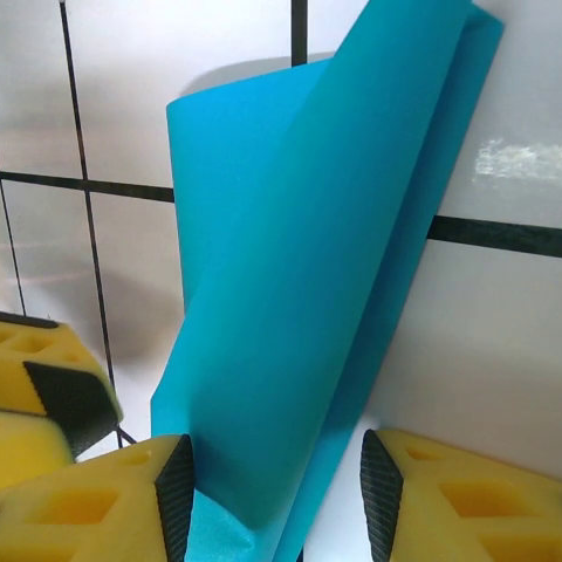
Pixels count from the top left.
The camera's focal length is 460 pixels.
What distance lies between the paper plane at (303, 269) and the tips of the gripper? 4.3 cm.
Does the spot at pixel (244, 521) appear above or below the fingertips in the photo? Below.
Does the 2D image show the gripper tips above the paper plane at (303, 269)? No.
